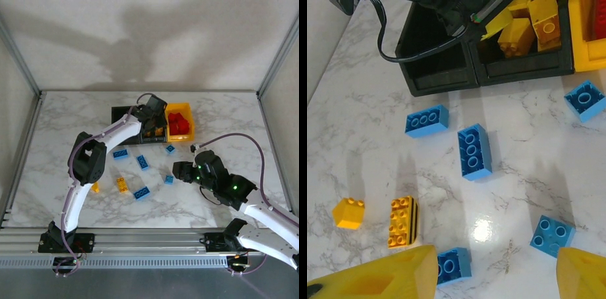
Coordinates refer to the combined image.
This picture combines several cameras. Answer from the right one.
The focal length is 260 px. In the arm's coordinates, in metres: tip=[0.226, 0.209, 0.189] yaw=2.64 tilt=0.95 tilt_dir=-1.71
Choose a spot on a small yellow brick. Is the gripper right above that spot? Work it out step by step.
Small yellow brick: pixel (349, 213)
Spot straight below the gripper: (583, 272)
Offset right in the image ~ -0.310 m
Offset up in the image ~ 0.081 m
Image right, in the arm's axes = (cos(yaw), sin(yaw)) = (cos(2.64), sin(2.64)) = (-0.877, 0.481)
Image up, in the arm's axes = (-sin(yaw), cos(yaw)) = (-0.481, -0.877)
Move = offset right * image right + offset up * image up = -0.310 * (-0.877, 0.481) + 0.081 * (-0.481, -0.877) = (0.233, -0.220) m
New position = tip + move = (0.226, 0.209) + (0.233, -0.220) = (0.459, -0.011) m
Length of the move = sqrt(0.233**2 + (-0.220)**2) = 0.320 m
Lined up (within 0.02 m)? 0.320 >= 0.02, so no
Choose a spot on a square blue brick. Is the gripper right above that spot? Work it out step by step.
Square blue brick: pixel (552, 235)
Spot straight below the gripper: (583, 272)
Offset right in the image ~ -0.020 m
Offset up in the image ~ 0.031 m
Image right, in the arm's axes = (cos(yaw), sin(yaw)) = (cos(2.64), sin(2.64)) = (-0.877, 0.481)
Image up, in the arm's axes = (-sin(yaw), cos(yaw)) = (-0.481, -0.877)
Move = offset right * image right + offset up * image up = -0.020 * (-0.877, 0.481) + 0.031 * (-0.481, -0.877) = (0.003, -0.037) m
New position = tip + move = (0.226, 0.209) + (0.003, -0.037) = (0.229, 0.172) m
Length of the move = sqrt(0.003**2 + (-0.037)**2) = 0.037 m
Lined up (within 0.02 m)? 0.037 >= 0.02, so no
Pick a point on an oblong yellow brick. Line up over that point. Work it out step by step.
Oblong yellow brick: pixel (402, 220)
Spot straight below the gripper: (583, 272)
Offset right in the image ~ -0.210 m
Offset up in the image ~ 0.062 m
Image right, in the arm's axes = (cos(yaw), sin(yaw)) = (cos(2.64), sin(2.64)) = (-0.877, 0.481)
Image up, in the arm's axes = (-sin(yaw), cos(yaw)) = (-0.481, -0.877)
Move = offset right * image right + offset up * image up = -0.210 * (-0.877, 0.481) + 0.062 * (-0.481, -0.877) = (0.154, -0.155) m
New position = tip + move = (0.226, 0.209) + (0.154, -0.155) = (0.380, 0.054) m
Length of the move = sqrt(0.154**2 + (-0.155)**2) = 0.218 m
Lined up already (within 0.02 m)? 0.218 >= 0.02, so no
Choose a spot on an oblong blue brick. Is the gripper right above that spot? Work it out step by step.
Oblong blue brick: pixel (475, 151)
Spot straight below the gripper: (583, 272)
Offset right in the image ~ -0.104 m
Offset up in the image ~ 0.135 m
Image right, in the arm's axes = (cos(yaw), sin(yaw)) = (cos(2.64), sin(2.64)) = (-0.877, 0.481)
Image up, in the arm's axes = (-sin(yaw), cos(yaw)) = (-0.481, -0.877)
Move = offset right * image right + offset up * image up = -0.104 * (-0.877, 0.481) + 0.135 * (-0.481, -0.877) = (0.026, -0.168) m
New position = tip + move = (0.226, 0.209) + (0.026, -0.168) = (0.252, 0.041) m
Length of the move = sqrt(0.026**2 + (-0.168)**2) = 0.170 m
Lined up (within 0.02 m)? 0.170 >= 0.02, so no
